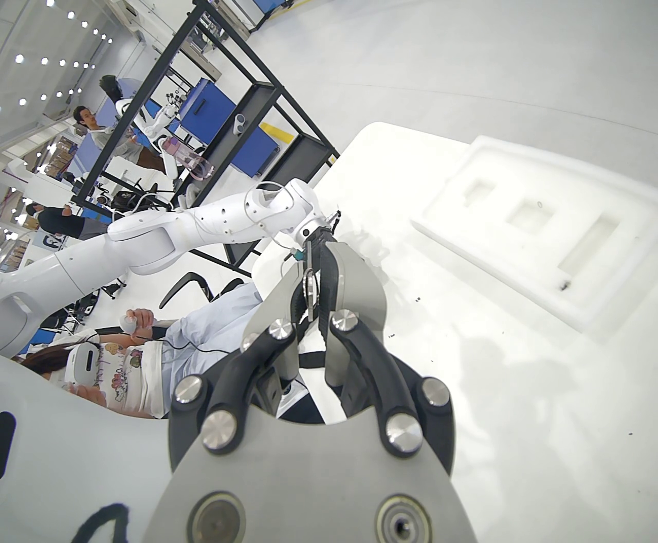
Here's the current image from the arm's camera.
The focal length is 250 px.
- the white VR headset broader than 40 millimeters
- Yes
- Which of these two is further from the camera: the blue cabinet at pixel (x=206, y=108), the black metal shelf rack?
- The blue cabinet
